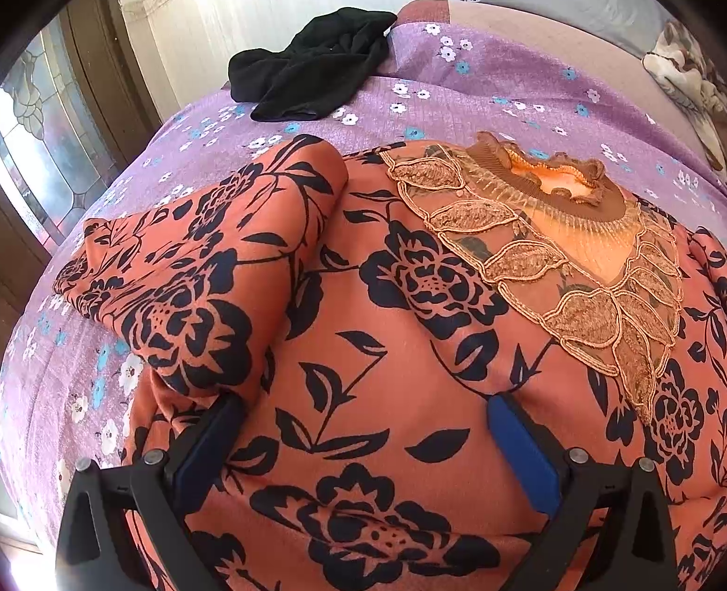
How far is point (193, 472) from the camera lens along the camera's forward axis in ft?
0.199

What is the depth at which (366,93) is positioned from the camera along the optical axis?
294mm

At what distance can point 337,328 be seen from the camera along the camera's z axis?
122 mm

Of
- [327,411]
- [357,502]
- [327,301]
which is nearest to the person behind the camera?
[357,502]

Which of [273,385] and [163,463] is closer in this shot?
[163,463]

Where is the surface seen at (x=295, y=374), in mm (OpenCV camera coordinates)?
(-28, 32, 113)

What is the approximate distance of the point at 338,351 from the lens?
0.383ft

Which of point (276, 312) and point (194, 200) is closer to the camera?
point (276, 312)

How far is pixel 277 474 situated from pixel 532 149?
290mm

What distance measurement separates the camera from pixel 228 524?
7.2 cm

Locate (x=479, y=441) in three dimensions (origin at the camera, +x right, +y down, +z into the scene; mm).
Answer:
(45, 55, 93)

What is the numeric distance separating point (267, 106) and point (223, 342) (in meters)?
0.353

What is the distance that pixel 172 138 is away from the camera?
13.70 inches

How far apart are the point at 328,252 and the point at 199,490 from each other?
0.119 metres

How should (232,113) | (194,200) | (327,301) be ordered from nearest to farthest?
(327,301) → (194,200) → (232,113)

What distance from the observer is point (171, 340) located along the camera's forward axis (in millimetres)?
92

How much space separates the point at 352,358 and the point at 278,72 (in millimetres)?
429

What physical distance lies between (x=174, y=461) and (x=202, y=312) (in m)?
0.056

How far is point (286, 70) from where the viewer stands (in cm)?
30.6

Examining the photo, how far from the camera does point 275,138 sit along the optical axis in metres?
0.243

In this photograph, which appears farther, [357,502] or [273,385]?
[273,385]

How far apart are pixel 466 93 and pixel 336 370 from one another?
1.208 feet

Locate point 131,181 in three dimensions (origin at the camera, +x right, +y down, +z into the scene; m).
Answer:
(-0.324, -0.166, 0.282)
